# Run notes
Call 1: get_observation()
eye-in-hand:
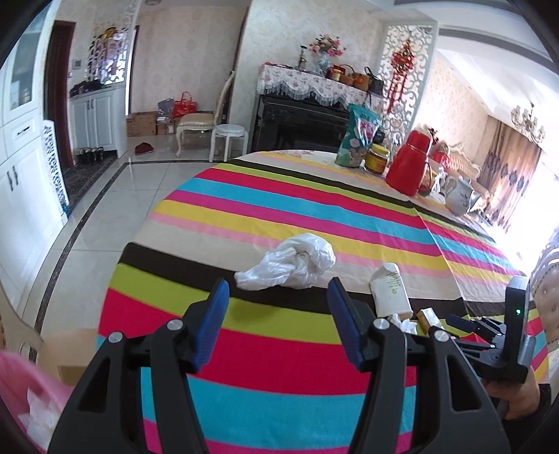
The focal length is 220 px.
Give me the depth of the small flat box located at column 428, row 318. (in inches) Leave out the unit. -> 10.0
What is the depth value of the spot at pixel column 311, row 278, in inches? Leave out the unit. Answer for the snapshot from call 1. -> 10.9
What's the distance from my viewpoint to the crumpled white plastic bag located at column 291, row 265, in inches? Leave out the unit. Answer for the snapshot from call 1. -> 10.2
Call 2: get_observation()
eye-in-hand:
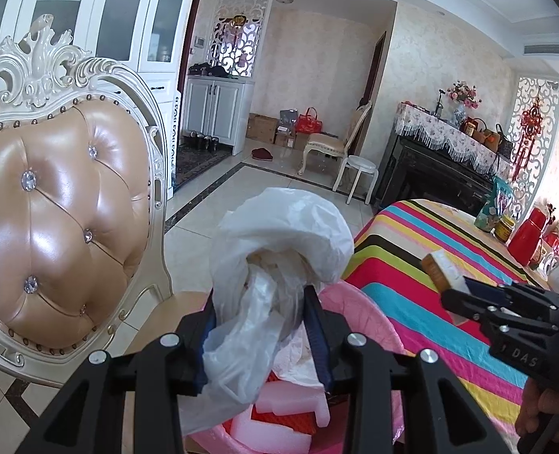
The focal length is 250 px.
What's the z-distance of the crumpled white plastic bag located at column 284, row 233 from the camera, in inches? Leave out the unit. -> 3.8
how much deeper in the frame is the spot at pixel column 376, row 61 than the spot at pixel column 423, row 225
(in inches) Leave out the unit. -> 88.9
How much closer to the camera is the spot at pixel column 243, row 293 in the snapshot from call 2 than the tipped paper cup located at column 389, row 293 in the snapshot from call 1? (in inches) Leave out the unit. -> 6.6
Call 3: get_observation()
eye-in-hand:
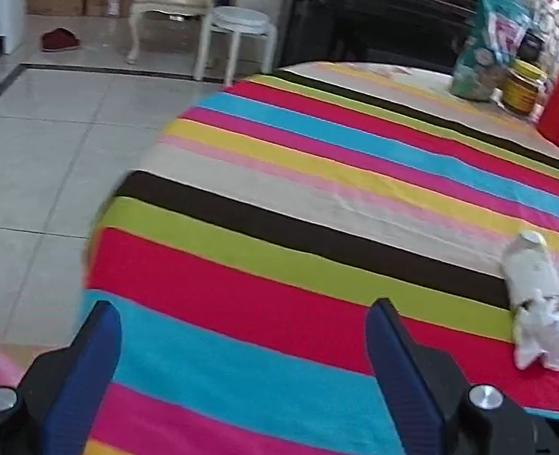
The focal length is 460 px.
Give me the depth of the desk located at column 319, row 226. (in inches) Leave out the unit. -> 16.8
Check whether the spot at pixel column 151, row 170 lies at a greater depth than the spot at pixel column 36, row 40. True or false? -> False
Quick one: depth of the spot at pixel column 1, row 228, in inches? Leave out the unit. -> 52.5
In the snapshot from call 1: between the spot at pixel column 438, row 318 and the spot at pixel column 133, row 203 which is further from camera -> spot at pixel column 133, row 203
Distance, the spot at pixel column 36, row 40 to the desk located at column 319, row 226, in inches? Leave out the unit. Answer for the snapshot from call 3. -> 125.1
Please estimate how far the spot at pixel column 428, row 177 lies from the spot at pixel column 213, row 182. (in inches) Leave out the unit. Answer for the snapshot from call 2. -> 86.8
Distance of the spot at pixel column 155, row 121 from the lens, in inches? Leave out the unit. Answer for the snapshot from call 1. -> 112.5
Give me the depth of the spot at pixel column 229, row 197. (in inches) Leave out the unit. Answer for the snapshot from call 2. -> 83.3
